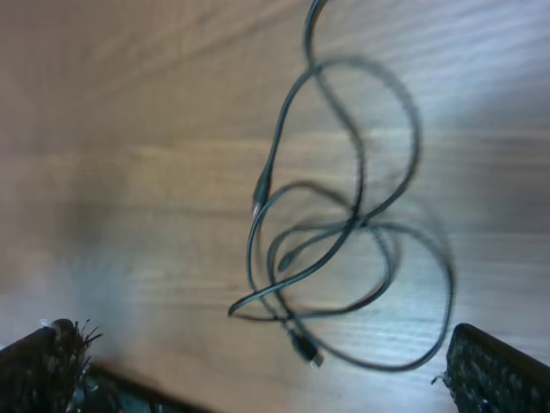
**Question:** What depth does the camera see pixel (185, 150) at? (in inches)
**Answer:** 16.0 inches

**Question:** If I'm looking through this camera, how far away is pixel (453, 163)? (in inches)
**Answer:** 11.0 inches

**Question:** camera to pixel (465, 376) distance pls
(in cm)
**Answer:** 8.8 centimeters

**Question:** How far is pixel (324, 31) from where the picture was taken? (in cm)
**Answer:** 29.9 centimeters

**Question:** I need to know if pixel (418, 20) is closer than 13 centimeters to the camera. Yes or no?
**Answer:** No

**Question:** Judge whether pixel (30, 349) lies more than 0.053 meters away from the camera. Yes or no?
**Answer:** Yes

